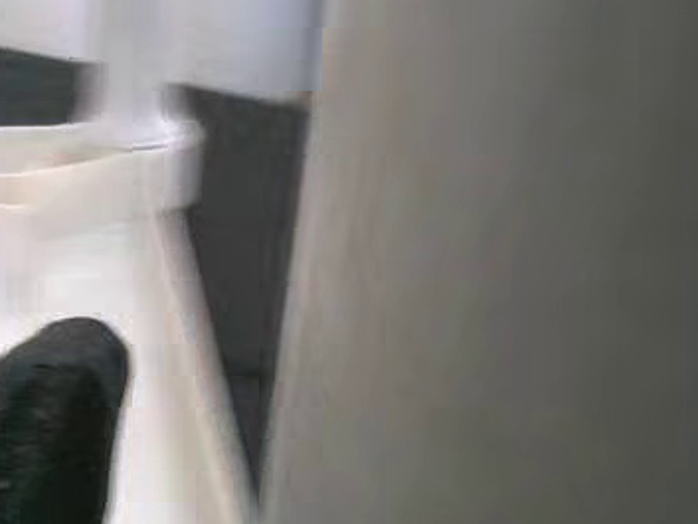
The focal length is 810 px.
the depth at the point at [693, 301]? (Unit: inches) That's 3.8 inches.
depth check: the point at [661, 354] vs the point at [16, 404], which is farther The point at [661, 354] is farther.
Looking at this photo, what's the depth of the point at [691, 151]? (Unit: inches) It's about 3.6 inches away.
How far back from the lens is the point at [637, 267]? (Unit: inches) Around 3.9 inches.
